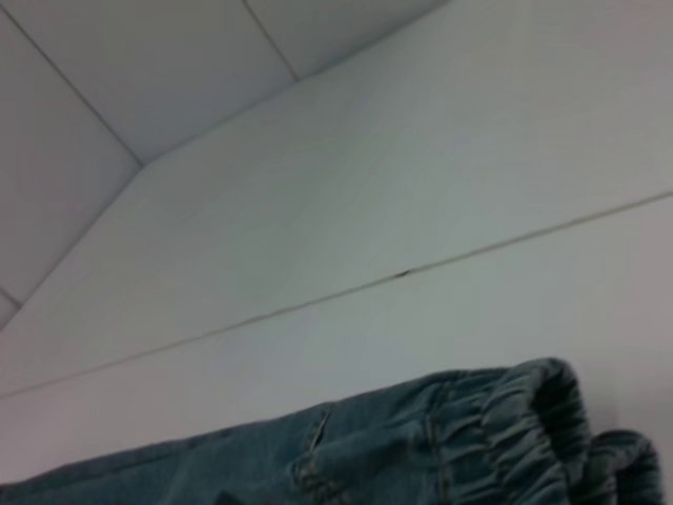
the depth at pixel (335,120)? 75.4 cm
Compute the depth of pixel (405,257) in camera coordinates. 44.3 cm
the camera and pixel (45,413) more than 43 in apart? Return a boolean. false
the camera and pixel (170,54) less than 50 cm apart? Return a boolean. false
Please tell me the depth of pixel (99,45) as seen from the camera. 102.2 cm
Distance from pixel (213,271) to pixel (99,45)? 59.1 cm
